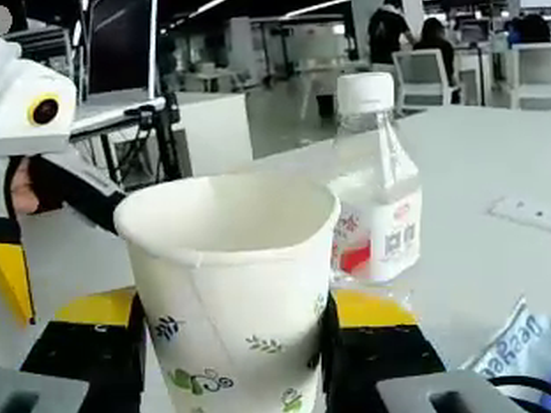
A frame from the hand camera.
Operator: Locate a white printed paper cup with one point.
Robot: 228,297
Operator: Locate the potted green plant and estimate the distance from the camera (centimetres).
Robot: I can't spot any potted green plant.
